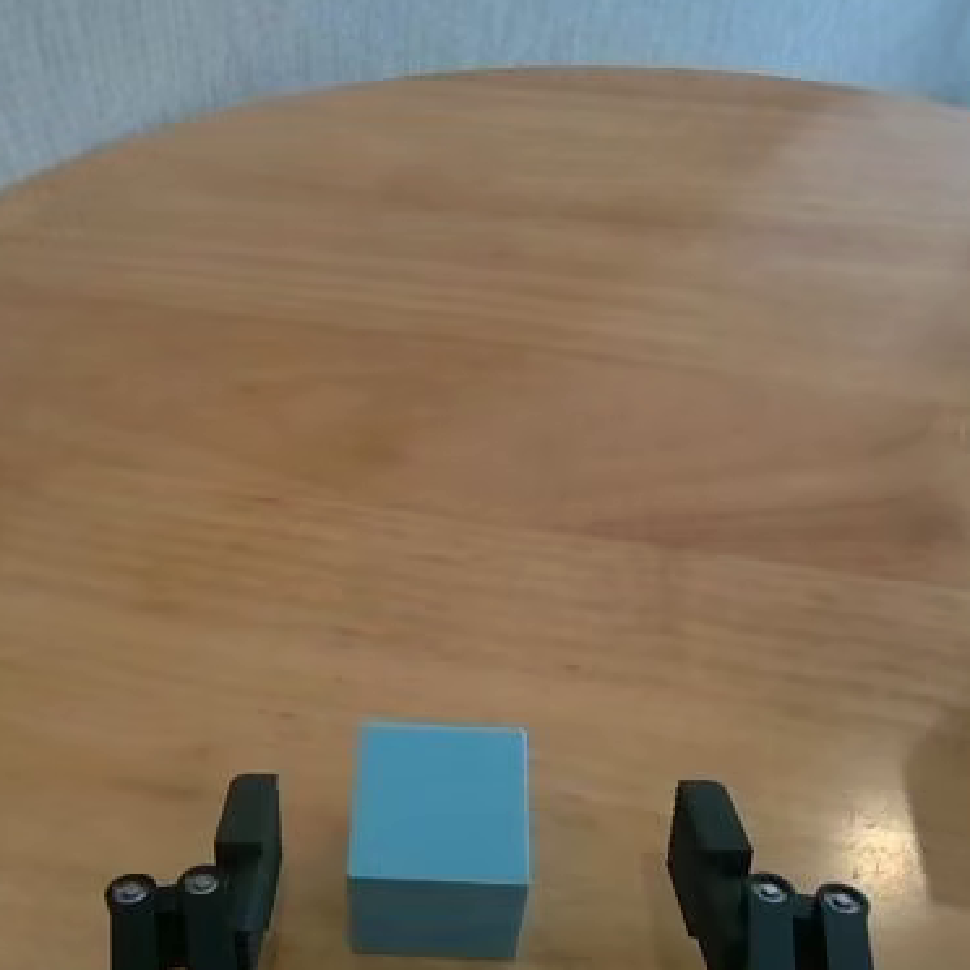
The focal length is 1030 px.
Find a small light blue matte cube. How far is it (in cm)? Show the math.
Location: (441, 835)
Endpoints: (435, 954), (444, 725)
Size in the image = sqrt((444 - 435)^2 + (954 - 725)^2) = 229 px
True size ≈ 4.1 cm
Depth = focal length * true size / size in the image = 1030 * 4.1 / 229 = 18.4 cm
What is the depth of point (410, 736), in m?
0.182
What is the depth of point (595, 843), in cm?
20.1
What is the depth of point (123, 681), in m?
0.227
